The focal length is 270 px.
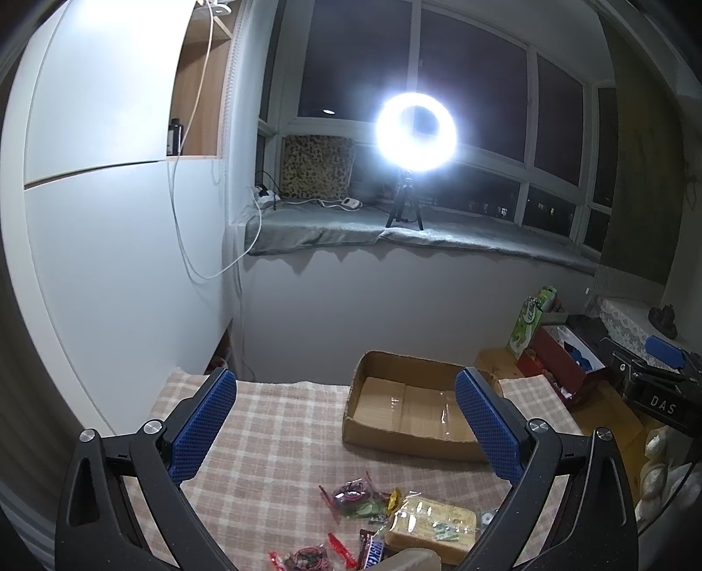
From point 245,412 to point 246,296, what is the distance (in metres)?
0.502

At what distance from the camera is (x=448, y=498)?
0.273 metres

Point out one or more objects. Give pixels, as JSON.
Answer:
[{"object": "cake packet", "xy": [432, 523]}]

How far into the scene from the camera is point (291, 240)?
75.6cm

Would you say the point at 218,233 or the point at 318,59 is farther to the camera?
the point at 318,59

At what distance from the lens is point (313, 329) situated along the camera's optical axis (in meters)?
0.895

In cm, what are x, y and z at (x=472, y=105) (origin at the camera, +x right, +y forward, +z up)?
(75.8, 120.0, 111.3)

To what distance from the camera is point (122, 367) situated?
28.7cm

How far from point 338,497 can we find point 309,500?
4.4cm

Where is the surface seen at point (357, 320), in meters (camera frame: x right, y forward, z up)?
(0.038, 0.890, -0.093)

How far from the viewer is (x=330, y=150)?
4.073 feet

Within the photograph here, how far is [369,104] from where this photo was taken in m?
1.208

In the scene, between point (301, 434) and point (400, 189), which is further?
point (400, 189)

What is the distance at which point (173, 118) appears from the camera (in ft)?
1.684

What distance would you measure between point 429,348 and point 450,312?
16.1cm

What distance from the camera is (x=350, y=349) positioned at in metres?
0.940

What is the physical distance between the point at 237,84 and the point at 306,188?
751 mm
